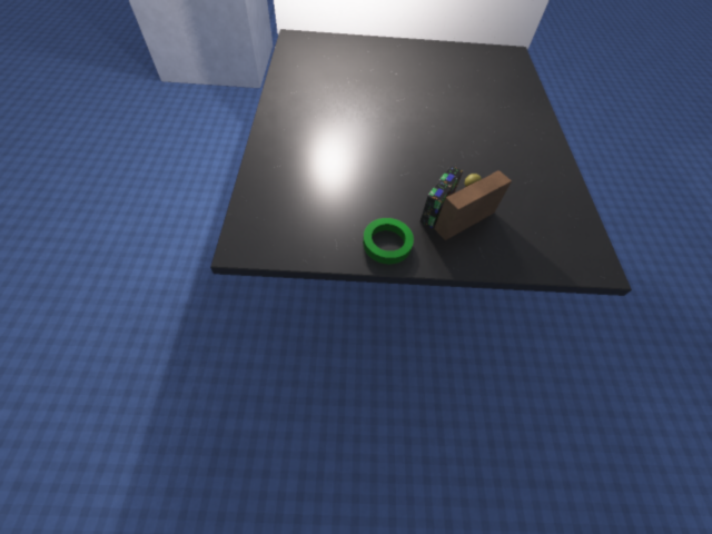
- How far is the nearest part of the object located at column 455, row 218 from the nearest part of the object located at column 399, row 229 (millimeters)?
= 67
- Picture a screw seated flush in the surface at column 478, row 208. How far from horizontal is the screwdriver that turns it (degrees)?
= 0
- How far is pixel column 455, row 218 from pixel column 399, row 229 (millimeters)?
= 124
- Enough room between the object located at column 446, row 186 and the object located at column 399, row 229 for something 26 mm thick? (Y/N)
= Y.
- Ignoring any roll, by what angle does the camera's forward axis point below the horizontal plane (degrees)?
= 57
